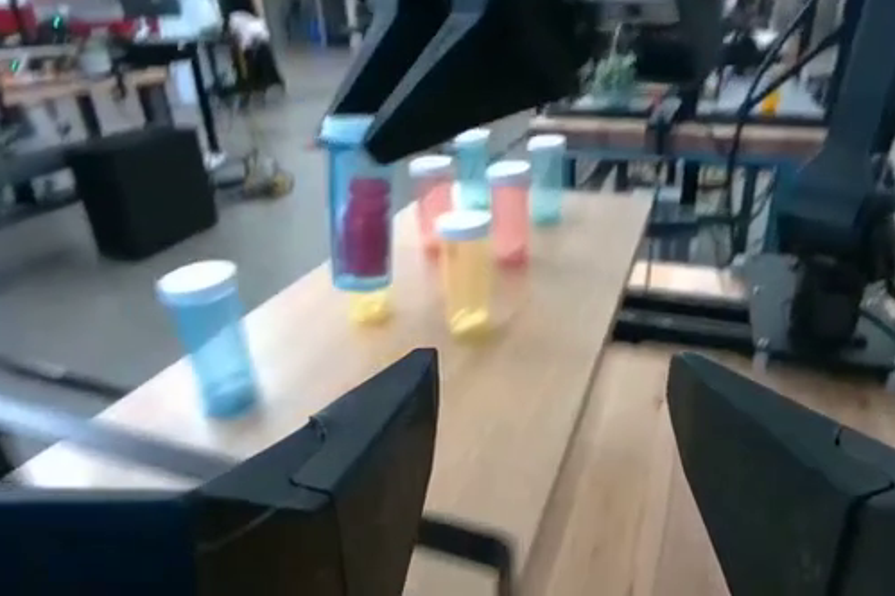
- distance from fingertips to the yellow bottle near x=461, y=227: 168 mm
